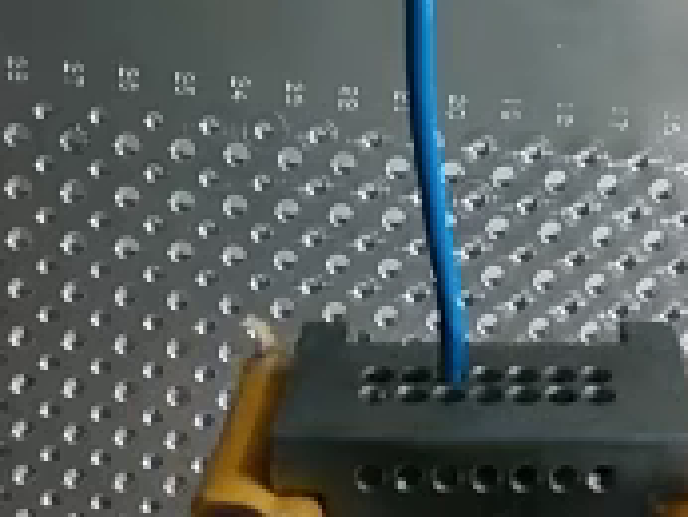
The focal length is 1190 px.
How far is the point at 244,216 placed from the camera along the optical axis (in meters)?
0.458

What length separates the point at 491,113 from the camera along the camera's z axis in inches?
17.16

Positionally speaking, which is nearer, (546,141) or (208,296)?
(546,141)

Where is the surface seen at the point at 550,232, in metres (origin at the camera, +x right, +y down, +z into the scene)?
(0.079, -0.010, 0.452)

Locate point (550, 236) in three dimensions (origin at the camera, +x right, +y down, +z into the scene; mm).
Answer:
(79, -8, 452)

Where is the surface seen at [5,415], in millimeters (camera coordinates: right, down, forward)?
(-133, 62, 494)

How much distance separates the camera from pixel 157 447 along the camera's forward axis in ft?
1.617

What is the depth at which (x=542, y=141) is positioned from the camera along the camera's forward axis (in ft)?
1.435

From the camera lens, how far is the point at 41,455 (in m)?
0.499

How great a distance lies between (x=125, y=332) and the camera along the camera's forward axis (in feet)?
1.565

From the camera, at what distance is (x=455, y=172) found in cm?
44.7

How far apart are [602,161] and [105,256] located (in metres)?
0.192

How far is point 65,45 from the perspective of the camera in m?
0.443

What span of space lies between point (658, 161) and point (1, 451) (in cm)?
28.5

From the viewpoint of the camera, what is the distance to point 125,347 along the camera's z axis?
482 millimetres

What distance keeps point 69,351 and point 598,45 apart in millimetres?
235

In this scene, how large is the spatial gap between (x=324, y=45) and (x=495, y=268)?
10.6 cm

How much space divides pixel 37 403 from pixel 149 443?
0.046 metres

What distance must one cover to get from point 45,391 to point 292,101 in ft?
0.506
